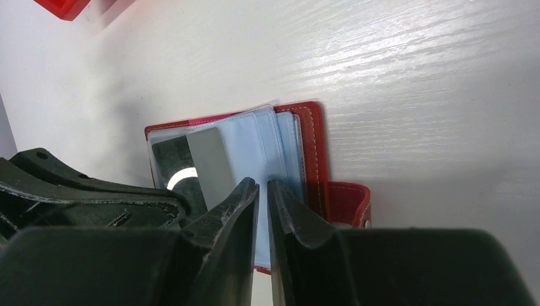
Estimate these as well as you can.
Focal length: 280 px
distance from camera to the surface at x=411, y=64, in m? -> The camera is 0.109 m from the surface at x=411, y=64.
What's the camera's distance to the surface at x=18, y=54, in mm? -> I'd say 400 mm.
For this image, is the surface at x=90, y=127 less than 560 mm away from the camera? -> Yep
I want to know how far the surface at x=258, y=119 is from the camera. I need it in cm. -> Approximately 15.0 cm.
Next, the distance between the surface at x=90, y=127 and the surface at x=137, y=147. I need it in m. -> About 0.097 m, straight-line.
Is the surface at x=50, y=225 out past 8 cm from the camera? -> Yep
